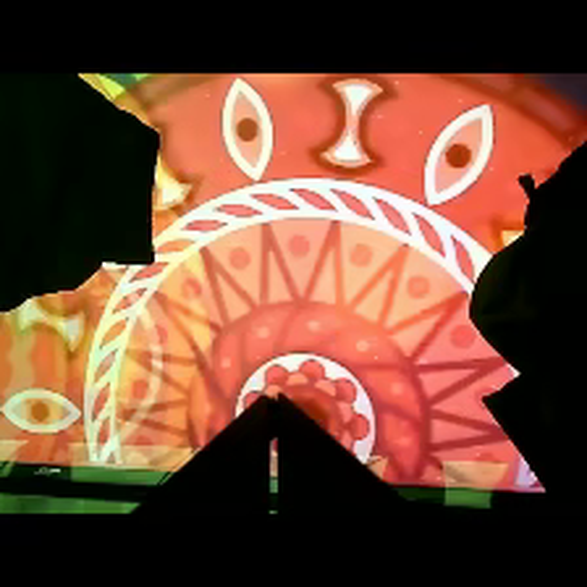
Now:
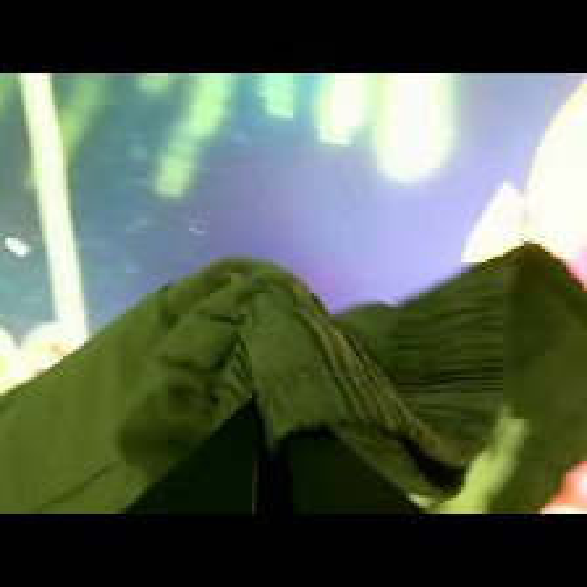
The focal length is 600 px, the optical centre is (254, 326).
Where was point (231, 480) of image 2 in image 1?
on the gripper
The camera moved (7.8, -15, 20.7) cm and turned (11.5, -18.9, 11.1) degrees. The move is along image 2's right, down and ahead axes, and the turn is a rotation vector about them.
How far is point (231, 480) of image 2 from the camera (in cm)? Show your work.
Same point in image 1: it moves with the camera, so can't triangulate
Depth ≈ 13.6 cm
